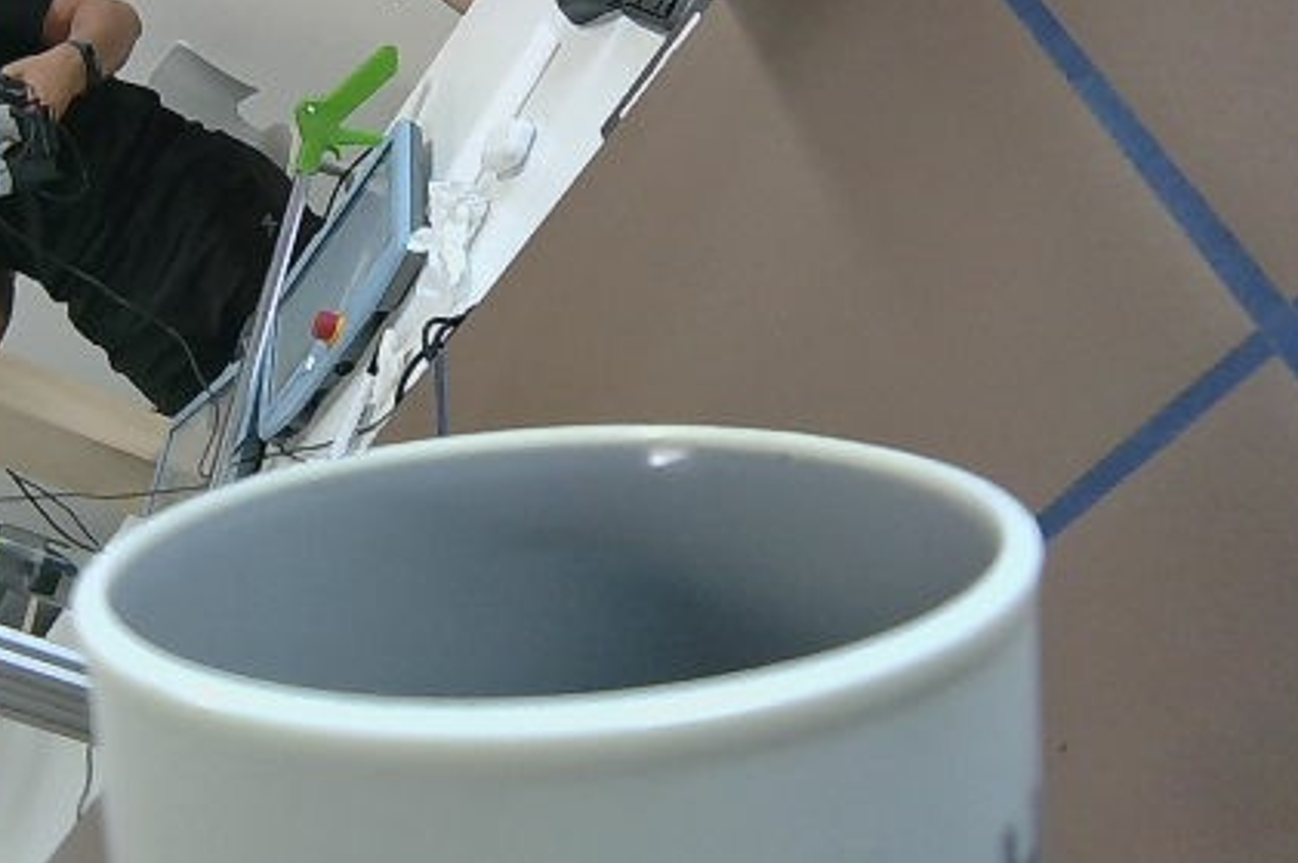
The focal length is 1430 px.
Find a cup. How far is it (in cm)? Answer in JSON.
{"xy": [596, 725], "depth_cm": 9.5}
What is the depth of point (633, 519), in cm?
15.7
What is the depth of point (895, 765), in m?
0.10
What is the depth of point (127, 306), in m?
2.01
